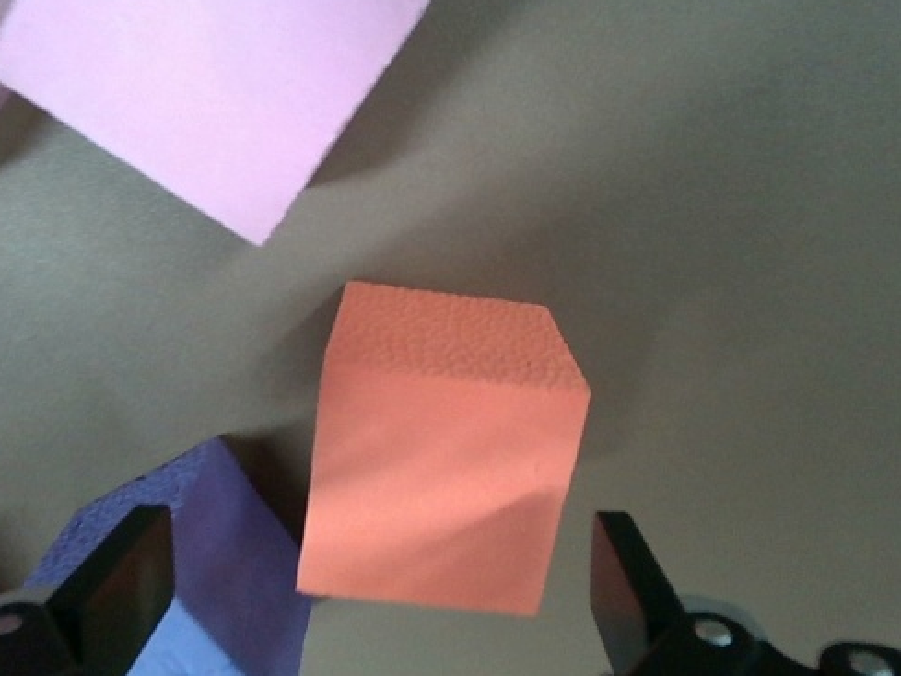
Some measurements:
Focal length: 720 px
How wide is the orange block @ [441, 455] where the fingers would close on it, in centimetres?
About 5.8 cm.

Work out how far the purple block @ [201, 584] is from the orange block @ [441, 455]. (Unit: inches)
About 3.0 in.

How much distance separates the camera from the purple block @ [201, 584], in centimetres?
About 18.4 cm.

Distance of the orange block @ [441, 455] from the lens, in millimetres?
About 160 mm.

